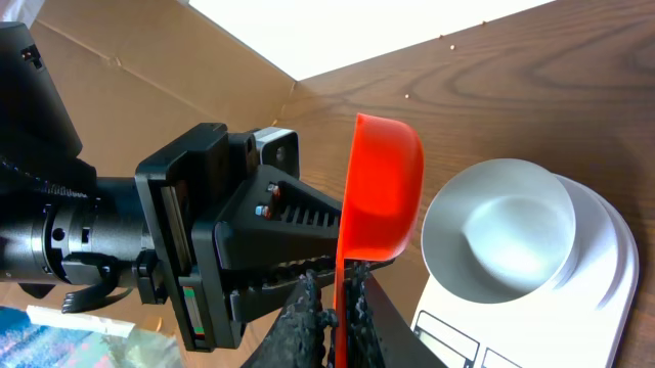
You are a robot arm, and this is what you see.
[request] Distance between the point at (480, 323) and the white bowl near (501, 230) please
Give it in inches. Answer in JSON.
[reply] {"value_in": 3.3}
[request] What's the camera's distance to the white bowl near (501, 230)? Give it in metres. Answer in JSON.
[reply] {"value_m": 0.291}
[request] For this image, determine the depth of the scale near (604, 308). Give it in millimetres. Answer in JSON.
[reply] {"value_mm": 230}
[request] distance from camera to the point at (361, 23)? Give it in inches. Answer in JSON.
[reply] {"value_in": 24.0}
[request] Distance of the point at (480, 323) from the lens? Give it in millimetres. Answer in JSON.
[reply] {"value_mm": 289}
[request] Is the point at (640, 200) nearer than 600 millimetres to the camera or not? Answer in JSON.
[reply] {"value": true}
